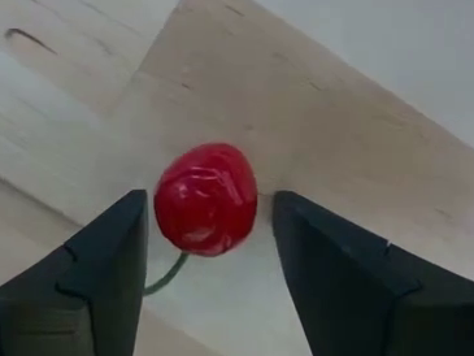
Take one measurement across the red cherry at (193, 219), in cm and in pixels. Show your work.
Real span ≈ 2.3 cm
Opposite edges: (154, 216), (254, 224)
Span in the image = √((254 - 154)² + (224 - 216)²) = 100 px
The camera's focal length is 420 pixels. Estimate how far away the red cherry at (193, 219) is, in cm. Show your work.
Distance = focal length × real span / span in the image = 420 × 2.3 / 100 = 9.7 cm
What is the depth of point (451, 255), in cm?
11.0
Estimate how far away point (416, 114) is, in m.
0.10
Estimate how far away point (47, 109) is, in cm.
11.1
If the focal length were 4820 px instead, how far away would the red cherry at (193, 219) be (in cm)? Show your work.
Distance = focal length × real span / span in the image = 4820 × 2.3 / 100 = 110.9 cm
